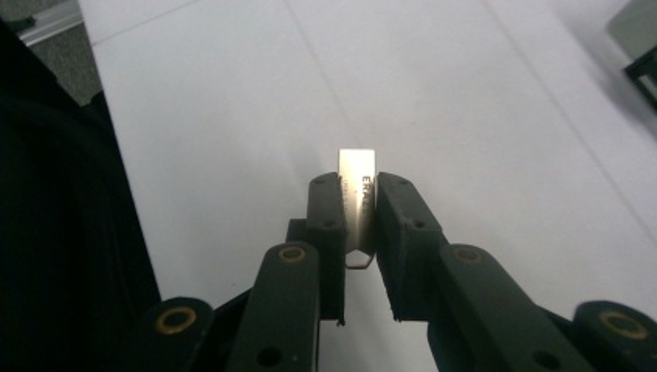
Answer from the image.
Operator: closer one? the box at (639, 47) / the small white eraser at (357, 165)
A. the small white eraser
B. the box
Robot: A
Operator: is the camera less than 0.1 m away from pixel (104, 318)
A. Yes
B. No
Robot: B
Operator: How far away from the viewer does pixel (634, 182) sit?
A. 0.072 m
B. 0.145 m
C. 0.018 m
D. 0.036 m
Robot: B
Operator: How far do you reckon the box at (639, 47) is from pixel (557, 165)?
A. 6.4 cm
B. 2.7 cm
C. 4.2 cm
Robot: A
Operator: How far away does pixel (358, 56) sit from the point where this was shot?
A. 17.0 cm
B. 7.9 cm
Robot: A
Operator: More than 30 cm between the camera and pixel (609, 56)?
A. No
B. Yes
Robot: A
